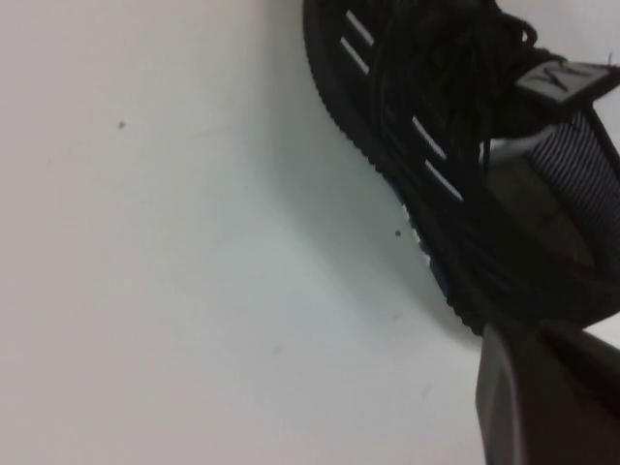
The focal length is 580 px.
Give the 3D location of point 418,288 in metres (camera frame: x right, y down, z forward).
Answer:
(0.063, 0.027, 0.330)

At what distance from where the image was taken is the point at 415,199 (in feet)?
1.01

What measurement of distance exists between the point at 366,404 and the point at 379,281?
0.220ft

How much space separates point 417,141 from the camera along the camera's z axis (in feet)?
0.95

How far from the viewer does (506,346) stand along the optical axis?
10.5cm

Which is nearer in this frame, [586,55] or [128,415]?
[128,415]

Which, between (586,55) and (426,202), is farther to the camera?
(586,55)

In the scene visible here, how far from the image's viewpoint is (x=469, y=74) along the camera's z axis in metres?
0.27

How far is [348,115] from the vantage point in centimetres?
32.0

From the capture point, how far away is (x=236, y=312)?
31.5 centimetres

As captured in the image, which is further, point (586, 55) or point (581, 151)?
point (586, 55)

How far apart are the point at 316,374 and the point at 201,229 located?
10.1cm

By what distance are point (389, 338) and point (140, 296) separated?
0.14 m

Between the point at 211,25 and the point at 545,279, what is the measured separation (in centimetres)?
22.6

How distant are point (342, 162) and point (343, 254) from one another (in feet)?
0.17

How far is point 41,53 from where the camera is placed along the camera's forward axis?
0.32 meters

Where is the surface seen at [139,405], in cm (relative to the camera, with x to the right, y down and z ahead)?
(-8.6, 8.5, 30.2)

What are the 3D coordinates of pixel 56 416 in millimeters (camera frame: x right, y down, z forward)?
(-125, 88, 296)

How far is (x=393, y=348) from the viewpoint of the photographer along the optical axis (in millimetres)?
324

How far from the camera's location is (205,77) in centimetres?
33.2
